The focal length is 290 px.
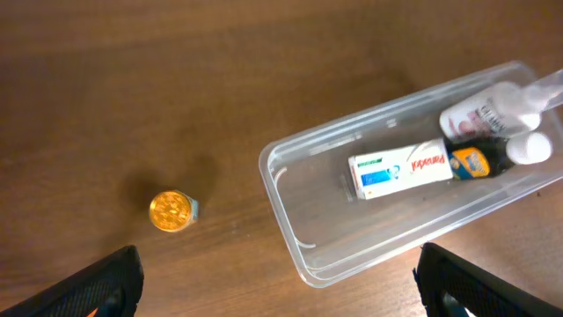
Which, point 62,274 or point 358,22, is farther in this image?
point 358,22

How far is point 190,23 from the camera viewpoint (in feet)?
1.243

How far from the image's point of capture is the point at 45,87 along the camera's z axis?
0.339m

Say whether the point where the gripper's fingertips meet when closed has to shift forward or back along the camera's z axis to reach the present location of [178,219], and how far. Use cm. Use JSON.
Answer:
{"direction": "forward", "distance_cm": 18.7}

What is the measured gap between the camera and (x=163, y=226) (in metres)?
0.280

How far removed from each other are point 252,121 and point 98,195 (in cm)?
19.8

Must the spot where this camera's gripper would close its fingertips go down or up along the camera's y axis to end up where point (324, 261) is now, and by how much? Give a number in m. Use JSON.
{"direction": "down", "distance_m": 0.089}

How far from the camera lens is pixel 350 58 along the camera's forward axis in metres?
0.399

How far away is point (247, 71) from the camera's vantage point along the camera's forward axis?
1.234 ft

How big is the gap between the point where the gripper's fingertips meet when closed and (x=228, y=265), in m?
0.255

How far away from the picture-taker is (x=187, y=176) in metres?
0.341

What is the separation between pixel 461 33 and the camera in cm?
43.2

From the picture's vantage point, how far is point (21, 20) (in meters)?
0.351

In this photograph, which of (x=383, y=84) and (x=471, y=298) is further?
(x=383, y=84)

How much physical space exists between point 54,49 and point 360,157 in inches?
15.62

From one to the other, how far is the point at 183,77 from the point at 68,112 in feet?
0.460

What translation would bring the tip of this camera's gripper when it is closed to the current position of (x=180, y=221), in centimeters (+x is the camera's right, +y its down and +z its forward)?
(-9.9, 2.8, 18.7)

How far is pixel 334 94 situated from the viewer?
0.385 metres

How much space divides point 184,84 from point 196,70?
0.084ft

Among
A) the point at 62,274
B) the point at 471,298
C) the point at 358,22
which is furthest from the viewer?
the point at 358,22

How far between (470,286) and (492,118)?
0.317 m

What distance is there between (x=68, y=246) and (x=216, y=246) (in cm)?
16.0

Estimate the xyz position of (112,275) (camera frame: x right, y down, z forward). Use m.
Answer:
(-0.047, 0.032, 0.079)

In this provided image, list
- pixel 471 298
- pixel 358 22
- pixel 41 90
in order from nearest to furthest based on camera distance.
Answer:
pixel 471 298 → pixel 41 90 → pixel 358 22

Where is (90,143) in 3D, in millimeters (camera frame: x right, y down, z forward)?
(-226, -19, 334)

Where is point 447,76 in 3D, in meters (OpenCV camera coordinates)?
(0.241, -0.121, 0.414)

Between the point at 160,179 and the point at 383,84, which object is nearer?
the point at 160,179
